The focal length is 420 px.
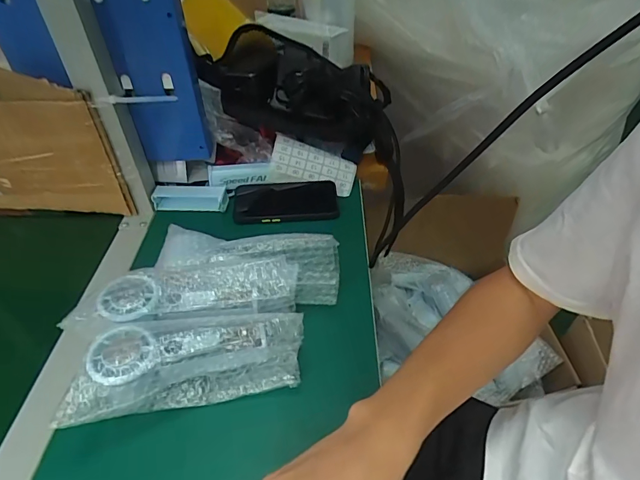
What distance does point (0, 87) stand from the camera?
453 millimetres

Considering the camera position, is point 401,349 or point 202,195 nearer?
point 202,195

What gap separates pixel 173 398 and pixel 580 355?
799 mm

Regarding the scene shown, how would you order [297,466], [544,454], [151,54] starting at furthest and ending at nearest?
[151,54] → [544,454] → [297,466]

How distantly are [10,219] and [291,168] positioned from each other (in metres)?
0.41

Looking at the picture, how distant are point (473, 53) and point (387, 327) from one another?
1.854 ft

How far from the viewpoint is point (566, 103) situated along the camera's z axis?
0.70 metres

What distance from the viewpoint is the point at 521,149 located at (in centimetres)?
87.8

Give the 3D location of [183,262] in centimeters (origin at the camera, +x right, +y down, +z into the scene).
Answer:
(-14.2, 2.3, 43.1)

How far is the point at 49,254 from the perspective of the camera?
2.021ft

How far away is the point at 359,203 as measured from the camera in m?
0.61

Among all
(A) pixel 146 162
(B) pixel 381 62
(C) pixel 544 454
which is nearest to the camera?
(C) pixel 544 454

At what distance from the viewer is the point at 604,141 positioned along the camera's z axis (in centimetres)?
95.2

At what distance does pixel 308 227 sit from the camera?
0.58 meters

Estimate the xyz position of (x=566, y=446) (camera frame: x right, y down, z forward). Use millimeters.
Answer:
(227, 191, 384)

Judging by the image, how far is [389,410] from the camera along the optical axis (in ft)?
0.98

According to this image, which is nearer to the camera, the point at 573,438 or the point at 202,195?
the point at 573,438

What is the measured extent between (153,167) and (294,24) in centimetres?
41.9

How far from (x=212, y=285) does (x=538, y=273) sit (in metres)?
0.30

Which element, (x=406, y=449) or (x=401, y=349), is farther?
(x=401, y=349)

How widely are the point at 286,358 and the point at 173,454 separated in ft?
0.45

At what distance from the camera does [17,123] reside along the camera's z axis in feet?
1.59

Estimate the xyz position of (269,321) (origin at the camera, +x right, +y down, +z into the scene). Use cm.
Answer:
(-4.7, 7.6, 39.0)
